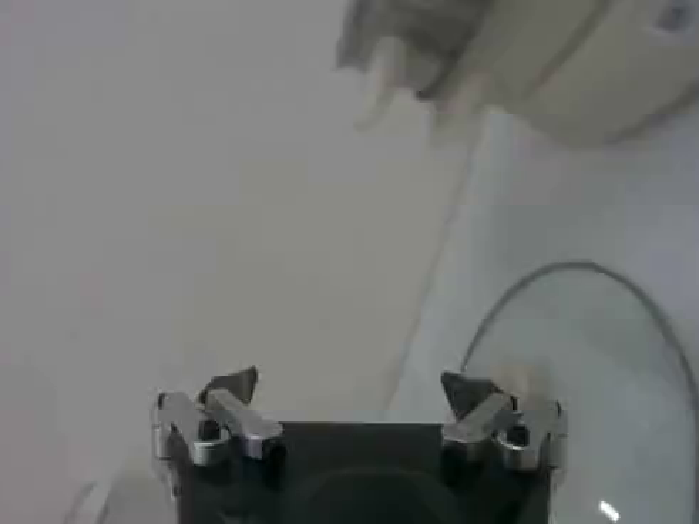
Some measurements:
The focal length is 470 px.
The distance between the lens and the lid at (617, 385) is 29.6 centimetres.
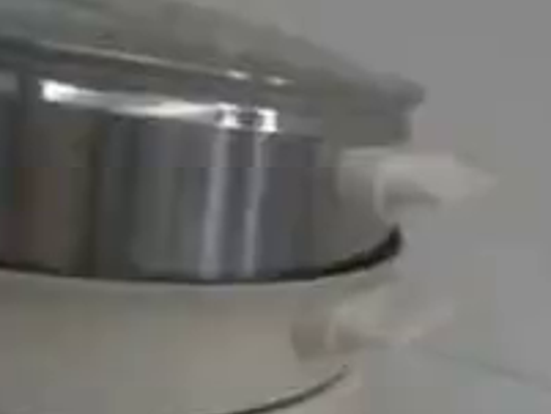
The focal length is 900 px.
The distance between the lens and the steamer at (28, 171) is 30.8 centimetres.
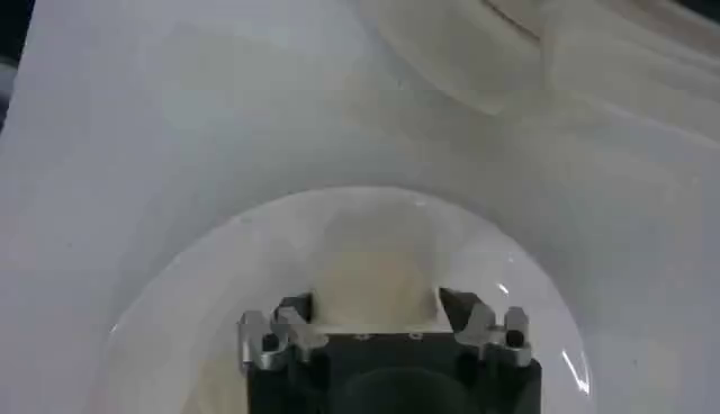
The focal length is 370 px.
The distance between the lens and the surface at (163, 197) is 21.4 centimetres.
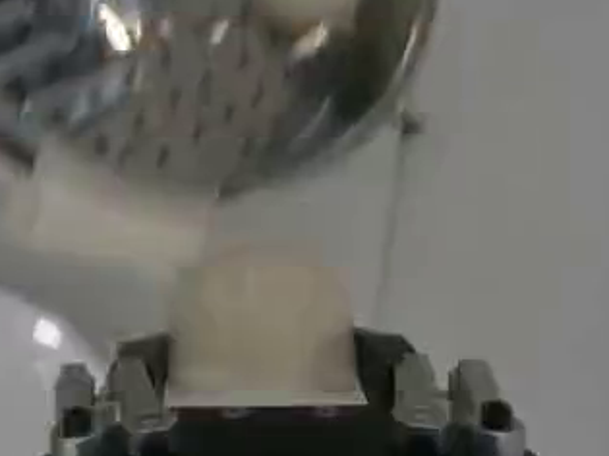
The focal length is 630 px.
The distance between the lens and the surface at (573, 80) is 54.4 centimetres.
